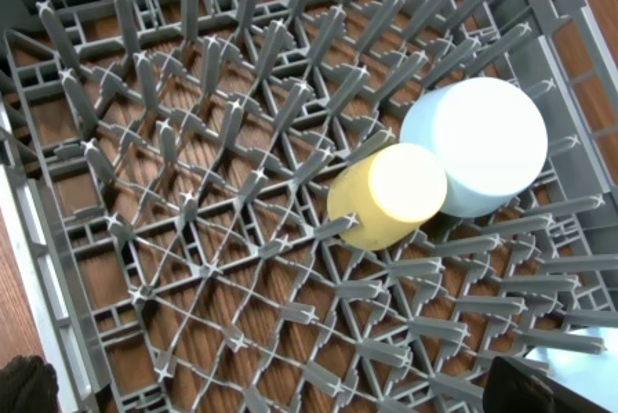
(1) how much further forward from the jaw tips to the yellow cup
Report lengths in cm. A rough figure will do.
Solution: 22 cm
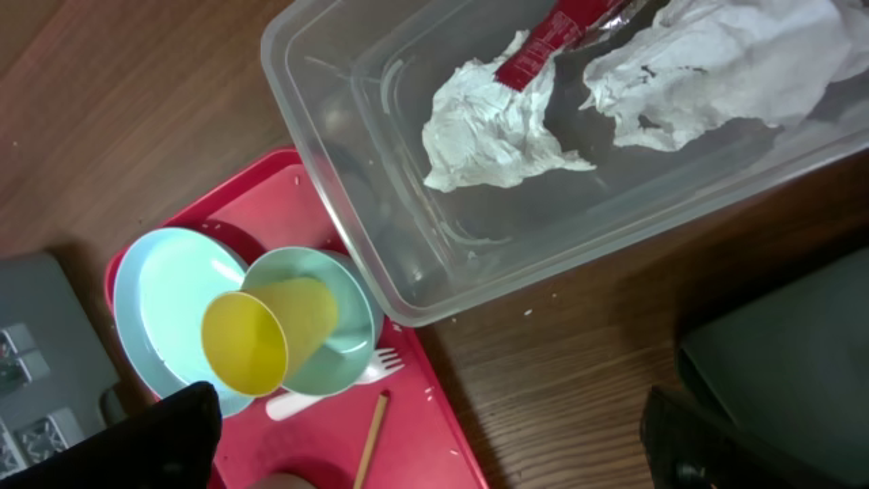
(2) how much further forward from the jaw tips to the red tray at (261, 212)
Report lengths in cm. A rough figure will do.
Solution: 28 cm
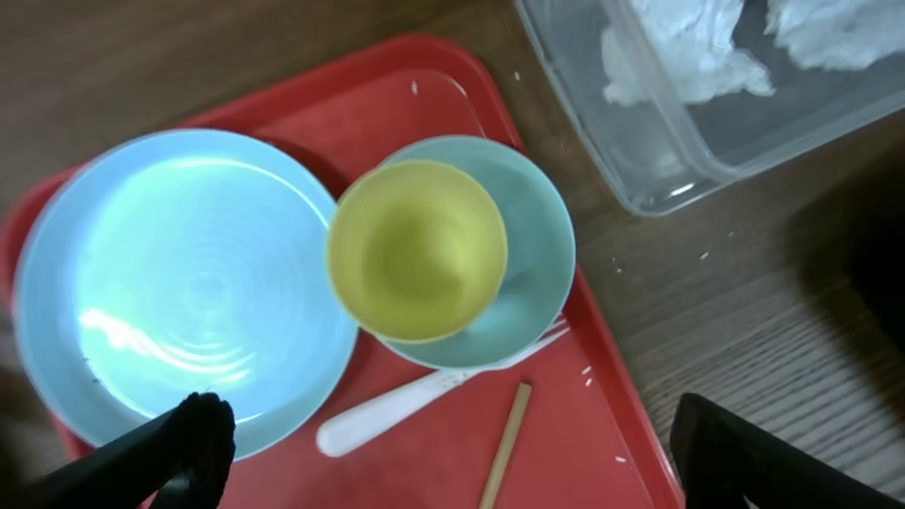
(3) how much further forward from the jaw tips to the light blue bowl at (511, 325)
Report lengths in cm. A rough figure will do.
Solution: 14 cm
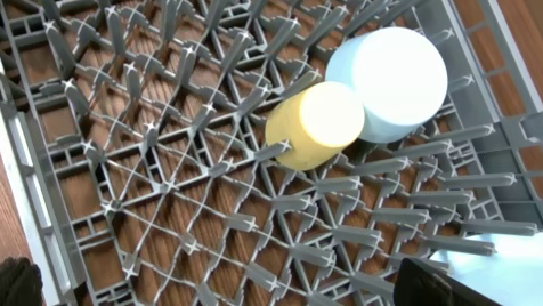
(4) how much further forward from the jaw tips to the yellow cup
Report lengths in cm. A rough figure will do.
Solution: 22 cm
